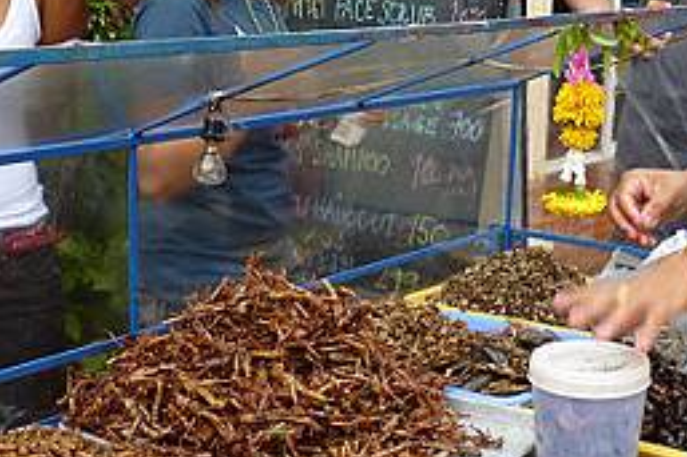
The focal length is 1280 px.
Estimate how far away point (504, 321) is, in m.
2.703
